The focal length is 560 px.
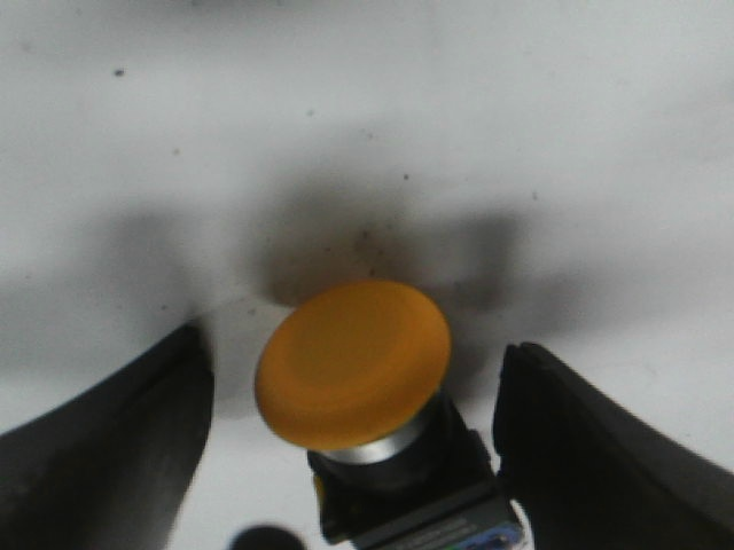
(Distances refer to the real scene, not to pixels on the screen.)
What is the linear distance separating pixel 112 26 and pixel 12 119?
0.90 inches

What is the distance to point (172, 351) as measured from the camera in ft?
0.330

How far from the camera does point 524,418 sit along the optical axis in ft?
0.349

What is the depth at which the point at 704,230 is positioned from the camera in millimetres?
131

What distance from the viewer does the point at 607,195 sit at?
0.122 metres

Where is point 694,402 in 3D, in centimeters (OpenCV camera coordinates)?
(9.0, 4.2, 15.6)

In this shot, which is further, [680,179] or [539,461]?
[680,179]

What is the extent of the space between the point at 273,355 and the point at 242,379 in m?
0.024

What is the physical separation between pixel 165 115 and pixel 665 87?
97 mm

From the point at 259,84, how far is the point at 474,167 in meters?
0.045

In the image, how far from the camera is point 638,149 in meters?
0.119

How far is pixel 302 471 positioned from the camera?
140 mm

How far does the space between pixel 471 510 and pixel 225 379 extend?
0.058 metres

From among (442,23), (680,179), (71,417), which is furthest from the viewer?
(680,179)

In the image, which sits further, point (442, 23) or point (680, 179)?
point (680, 179)

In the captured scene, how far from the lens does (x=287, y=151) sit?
4.12 inches

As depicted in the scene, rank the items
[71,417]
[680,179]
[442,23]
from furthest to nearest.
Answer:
[680,179]
[442,23]
[71,417]

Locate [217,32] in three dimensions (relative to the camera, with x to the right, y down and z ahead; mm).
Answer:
(-25, -36, 94)

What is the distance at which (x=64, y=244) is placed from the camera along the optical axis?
0.104m

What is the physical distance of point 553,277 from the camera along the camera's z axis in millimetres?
129

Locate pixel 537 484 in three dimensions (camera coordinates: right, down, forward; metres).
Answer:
(0.030, 0.042, 0.101)
